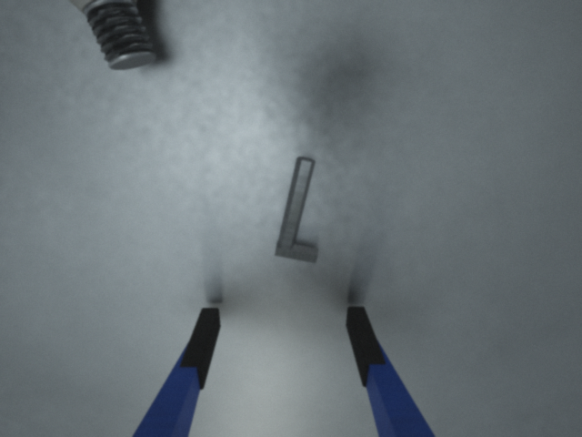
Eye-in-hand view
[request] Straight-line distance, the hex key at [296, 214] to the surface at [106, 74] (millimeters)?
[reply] 81
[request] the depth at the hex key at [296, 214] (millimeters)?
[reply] 113
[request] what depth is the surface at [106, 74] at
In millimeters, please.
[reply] 100
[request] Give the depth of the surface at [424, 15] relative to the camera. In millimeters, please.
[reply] 96
